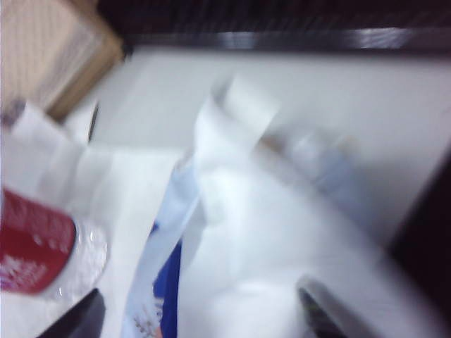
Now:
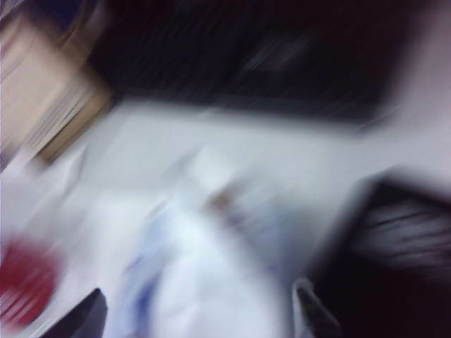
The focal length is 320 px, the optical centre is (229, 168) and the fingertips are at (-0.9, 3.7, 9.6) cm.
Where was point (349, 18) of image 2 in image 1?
out of view
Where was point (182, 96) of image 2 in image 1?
[203, 37]
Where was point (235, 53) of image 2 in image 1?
out of view
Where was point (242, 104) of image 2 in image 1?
[276, 41]
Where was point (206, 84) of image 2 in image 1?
[231, 19]
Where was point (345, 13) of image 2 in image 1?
out of view
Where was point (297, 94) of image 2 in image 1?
[351, 20]
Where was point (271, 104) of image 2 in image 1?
[315, 38]
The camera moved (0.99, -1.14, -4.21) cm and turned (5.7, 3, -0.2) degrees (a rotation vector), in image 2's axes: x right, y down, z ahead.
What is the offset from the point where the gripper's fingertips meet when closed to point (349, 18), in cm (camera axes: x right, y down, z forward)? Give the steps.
Same point in image 1: out of view, so can't triangulate
Depth by eye ≈ 24.7 cm
Right of the camera = (x - centre x) * depth / focal length = (349 - 229) * 24.7 / 320 = 9.3 cm
Down from the camera = (y - centre y) * depth / focal length = (18 - 168) * 24.7 / 320 = -11.6 cm
Offset = (right, down, depth) - fingertips = (9.3, -11.6, 24.7) - (-0.9, 3.7, 9.6) = (10.2, -15.3, 15.1) cm
Would closing now pinch that exact spot? no
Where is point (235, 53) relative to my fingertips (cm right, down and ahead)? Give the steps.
Same point in image 1: out of view, so can't triangulate
Depth by eye ≈ 30.7 cm
Right of the camera = (x - centre x) * depth / focal length = (235 - 229) * 30.7 / 320 = 0.6 cm
Down from the camera = (y - centre y) * depth / focal length = (53 - 168) * 30.7 / 320 = -11.0 cm
Offset = (right, down, depth) - fingertips = (0.6, -11.0, 30.7) - (-0.9, 3.7, 9.6) = (1.5, -14.7, 21.1) cm
Would closing now pinch that exact spot? no
